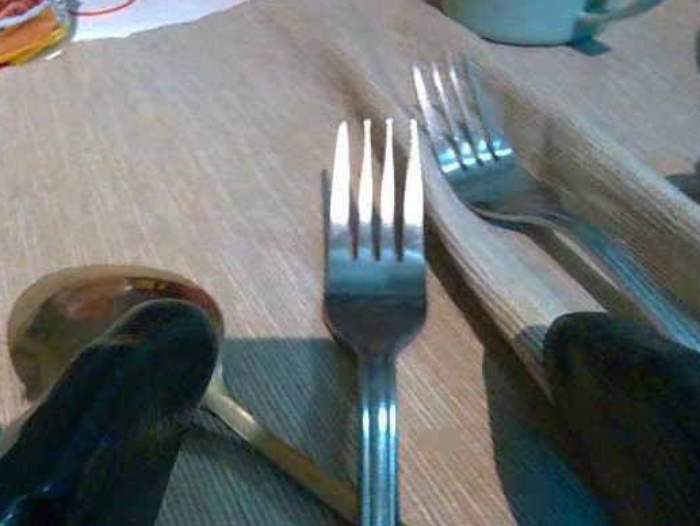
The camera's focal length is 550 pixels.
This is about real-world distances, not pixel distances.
<question>I'm wondering how far the spot at (466, 476) is from the spot at (405, 79).</question>
<answer>152mm</answer>
<question>At what distance from the camera does the spot at (225, 507) appear?</question>
<answer>101mm</answer>
<question>From where this photo was taken, how far away is the spot at (466, 476)?</question>
<answer>104mm</answer>
<question>please estimate depth for the spot at (263, 15)</question>
<answer>258mm</answer>
<question>Can you tell how far the spot at (405, 79) is from the camera?</question>
<answer>209mm</answer>
<question>Note to self: check how much farther the spot at (75, 22) is from the camera than the spot at (627, 52).</question>
<answer>43mm</answer>
